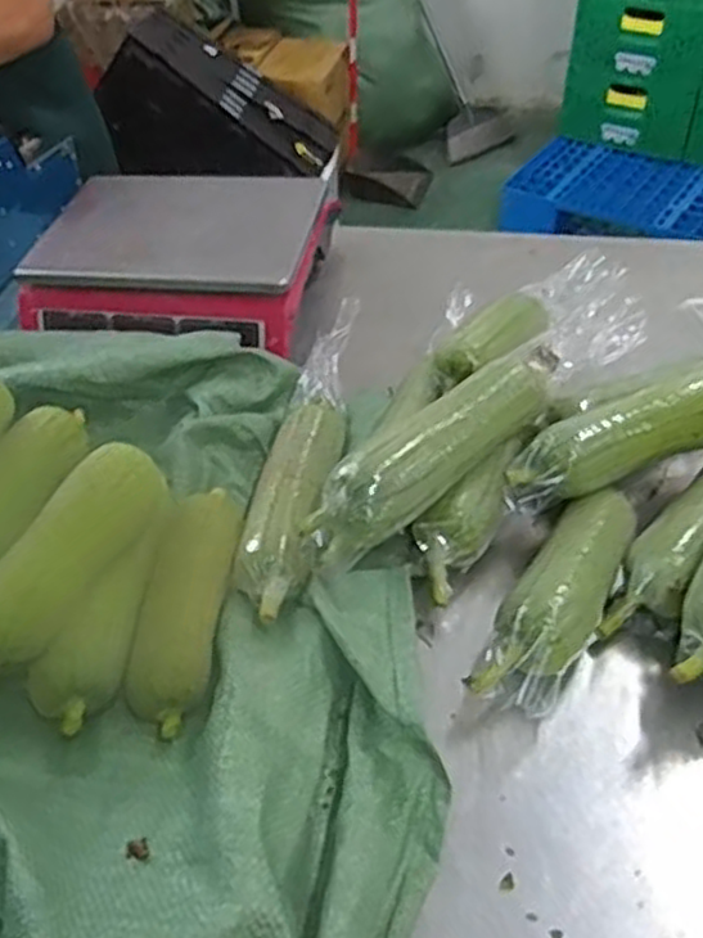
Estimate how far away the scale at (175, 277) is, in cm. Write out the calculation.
Endpoints: (34, 244), (313, 273)
Actual size ≈ 31.3 cm
Size in the image = √((313 − 34)² + (273 − 244)²) = 281 px
Focal length ≈ 880 px
Distance from the camera = focal length × actual size / size in the image = 880 × 31.3 / 281 = 98.0 cm
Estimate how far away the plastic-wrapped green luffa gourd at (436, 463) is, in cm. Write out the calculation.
Endpoints: (303, 544), (557, 361)
Actual size ≈ 25.1 cm
Size in the image = √((557 − 303)² + (544 − 361)²) = 313 px
Distance from the camera = focal length × actual size / size in the image = 880 × 25.1 / 313 = 70.6 cm
